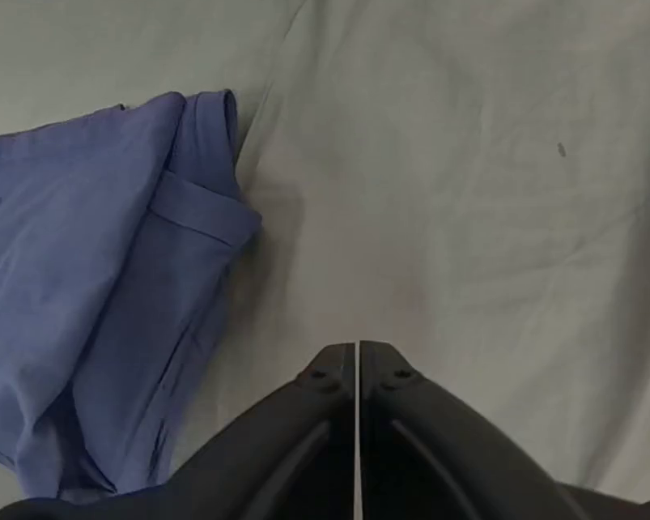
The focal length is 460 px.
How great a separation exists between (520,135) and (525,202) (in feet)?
0.096

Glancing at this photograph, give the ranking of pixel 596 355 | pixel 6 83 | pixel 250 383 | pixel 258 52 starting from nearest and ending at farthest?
pixel 596 355, pixel 250 383, pixel 258 52, pixel 6 83

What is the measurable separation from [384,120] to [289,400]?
136 millimetres

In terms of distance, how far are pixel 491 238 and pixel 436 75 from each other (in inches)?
3.04

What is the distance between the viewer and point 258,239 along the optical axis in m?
0.188

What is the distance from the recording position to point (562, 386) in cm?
14.6

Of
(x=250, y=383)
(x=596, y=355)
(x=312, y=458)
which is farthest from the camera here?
(x=250, y=383)

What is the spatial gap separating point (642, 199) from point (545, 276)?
0.170ft

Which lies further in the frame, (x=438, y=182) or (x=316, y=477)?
(x=438, y=182)

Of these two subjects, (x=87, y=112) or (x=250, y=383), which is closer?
(x=250, y=383)

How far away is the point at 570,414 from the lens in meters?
0.142

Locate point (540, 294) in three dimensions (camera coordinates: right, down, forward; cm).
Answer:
(7.7, 1.5, 15.5)

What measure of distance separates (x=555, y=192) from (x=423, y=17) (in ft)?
0.348

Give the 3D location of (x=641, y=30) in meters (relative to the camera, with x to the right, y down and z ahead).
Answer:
(0.152, -0.102, 0.164)

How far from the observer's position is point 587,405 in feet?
0.464

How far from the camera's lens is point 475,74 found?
0.181 metres

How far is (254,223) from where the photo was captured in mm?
179

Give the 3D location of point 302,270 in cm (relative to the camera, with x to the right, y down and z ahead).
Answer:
(-0.9, 0.4, 18.0)

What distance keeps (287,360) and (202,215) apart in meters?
0.063

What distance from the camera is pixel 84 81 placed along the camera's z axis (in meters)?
0.245

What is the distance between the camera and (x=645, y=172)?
0.500ft

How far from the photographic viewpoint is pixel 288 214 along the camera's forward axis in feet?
0.614
